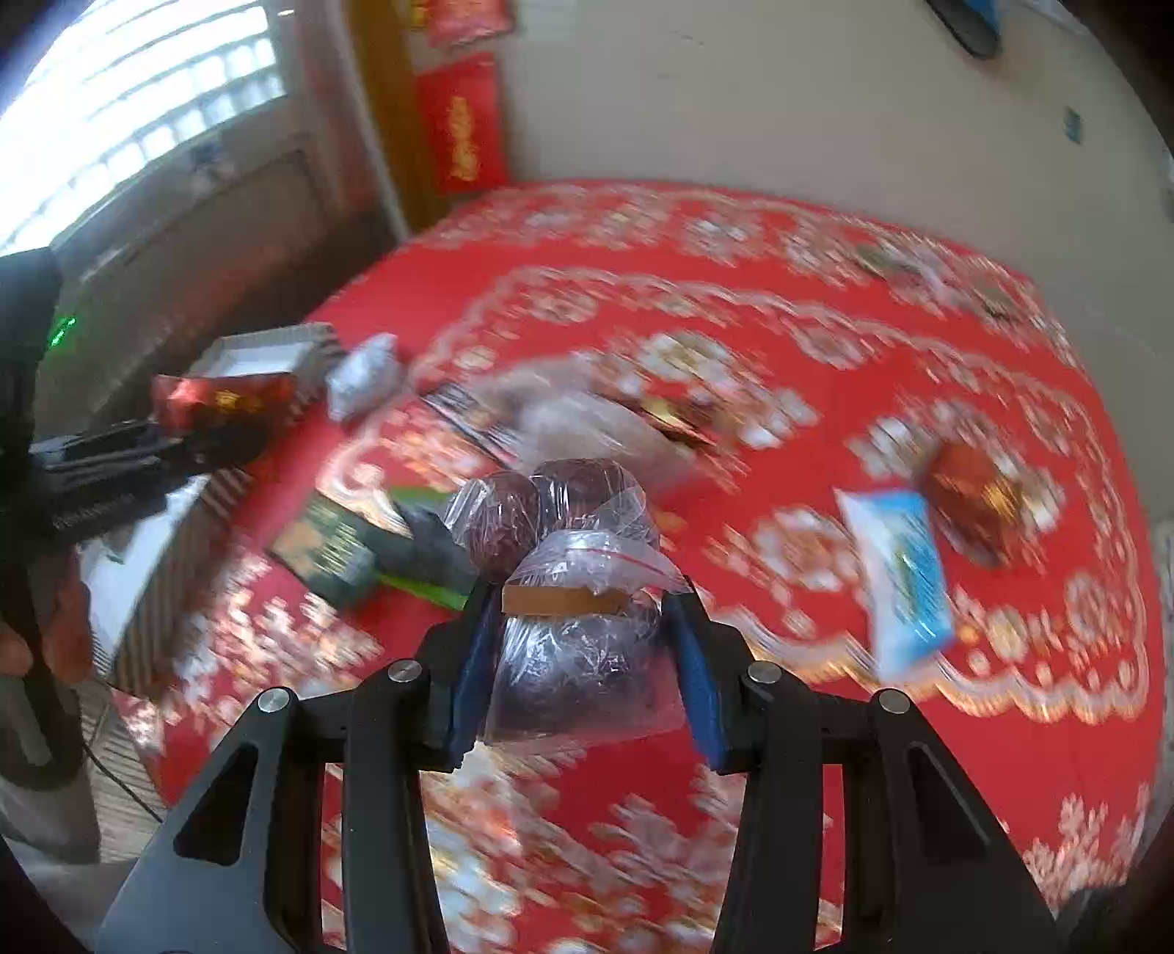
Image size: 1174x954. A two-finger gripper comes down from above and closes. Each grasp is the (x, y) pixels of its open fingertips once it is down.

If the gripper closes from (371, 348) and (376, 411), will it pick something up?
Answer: Yes

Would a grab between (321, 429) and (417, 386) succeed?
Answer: No

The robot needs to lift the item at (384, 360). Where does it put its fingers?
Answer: [[324, 401], [415, 362]]

